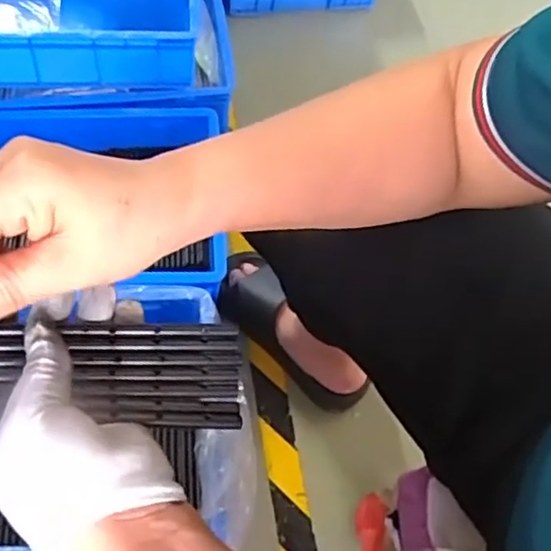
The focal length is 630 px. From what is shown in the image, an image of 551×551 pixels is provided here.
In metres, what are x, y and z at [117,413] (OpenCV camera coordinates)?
(-0.081, 0.069, 0.309)

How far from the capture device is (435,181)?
0.38 metres

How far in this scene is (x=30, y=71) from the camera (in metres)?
0.91

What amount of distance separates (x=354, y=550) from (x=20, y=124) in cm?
75.1

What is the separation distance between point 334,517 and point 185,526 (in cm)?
55.4

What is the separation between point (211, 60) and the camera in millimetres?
998

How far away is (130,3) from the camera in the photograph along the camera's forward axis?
1062mm

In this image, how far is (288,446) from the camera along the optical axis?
80.5cm

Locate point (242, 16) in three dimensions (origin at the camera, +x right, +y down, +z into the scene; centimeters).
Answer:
(-7.3, -51.0, 121.4)

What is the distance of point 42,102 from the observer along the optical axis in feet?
3.04

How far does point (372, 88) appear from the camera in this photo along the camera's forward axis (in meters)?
0.37

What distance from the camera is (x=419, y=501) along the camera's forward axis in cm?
57.9

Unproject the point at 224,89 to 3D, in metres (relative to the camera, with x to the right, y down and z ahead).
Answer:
(-0.086, -0.290, 0.959)

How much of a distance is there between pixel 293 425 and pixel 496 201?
0.50 m

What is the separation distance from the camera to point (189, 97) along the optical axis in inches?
37.56
